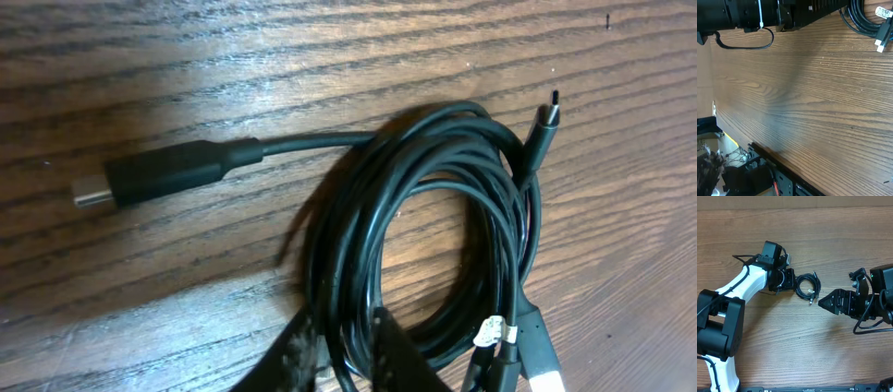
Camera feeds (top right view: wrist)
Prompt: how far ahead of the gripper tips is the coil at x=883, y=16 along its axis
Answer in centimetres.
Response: 17.6cm

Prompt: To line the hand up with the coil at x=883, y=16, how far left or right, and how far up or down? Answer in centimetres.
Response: 9.2cm right, 7.3cm up

